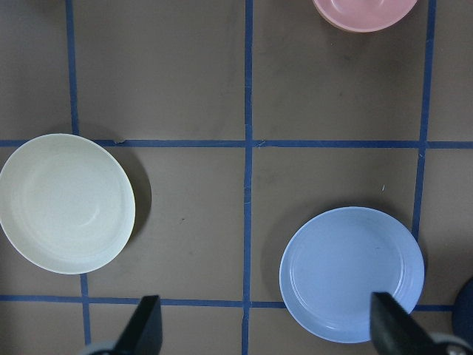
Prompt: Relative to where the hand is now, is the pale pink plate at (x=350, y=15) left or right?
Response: With the gripper as reference, the pale pink plate at (x=350, y=15) sits to the right.

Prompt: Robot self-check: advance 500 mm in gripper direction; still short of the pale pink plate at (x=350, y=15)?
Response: no

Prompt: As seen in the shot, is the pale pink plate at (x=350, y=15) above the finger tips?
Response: Yes.

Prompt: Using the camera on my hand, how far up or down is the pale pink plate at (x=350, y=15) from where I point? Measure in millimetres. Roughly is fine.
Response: Aligning the fingers with the pale pink plate at (x=350, y=15), as seen in the wrist camera, takes a vertical move of 235 mm up.

